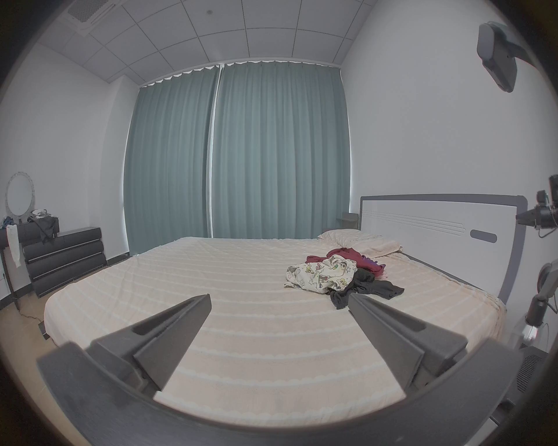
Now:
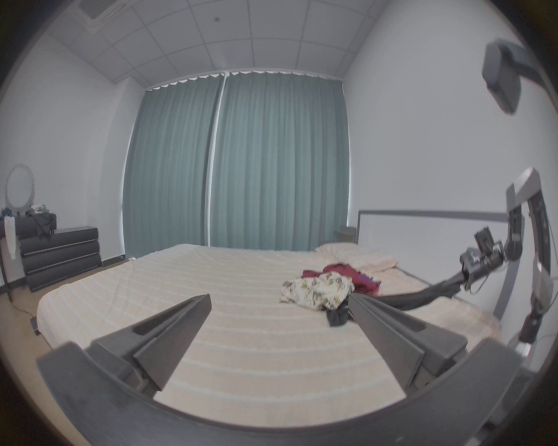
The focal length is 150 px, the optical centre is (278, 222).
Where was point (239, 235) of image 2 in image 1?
[242, 225]
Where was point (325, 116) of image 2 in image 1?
[324, 103]
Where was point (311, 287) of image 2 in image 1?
[315, 271]
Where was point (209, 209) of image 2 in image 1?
[211, 201]
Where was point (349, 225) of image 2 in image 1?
[351, 211]
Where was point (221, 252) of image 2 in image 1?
[225, 242]
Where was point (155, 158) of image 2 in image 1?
[154, 154]
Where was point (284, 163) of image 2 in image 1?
[283, 152]
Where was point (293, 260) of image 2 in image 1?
[297, 247]
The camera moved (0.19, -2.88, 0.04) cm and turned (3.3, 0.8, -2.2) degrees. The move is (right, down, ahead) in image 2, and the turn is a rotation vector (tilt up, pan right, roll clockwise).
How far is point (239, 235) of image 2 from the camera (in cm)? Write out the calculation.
Match in image 1: (242, 225)
Lens distortion: small
Corrected for the turn = (242, 225) rotated by (-3.3, -0.8, 2.2) degrees = (239, 232)
Shift in y = 232 − 235 = -3 px, too small to triangulate
Depth by eye ≈ 183.1 cm
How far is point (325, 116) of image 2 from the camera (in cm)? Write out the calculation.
Match in image 1: (324, 103)
Lens distortion: too large to triangulate
Depth by eye ≈ 176.7 cm
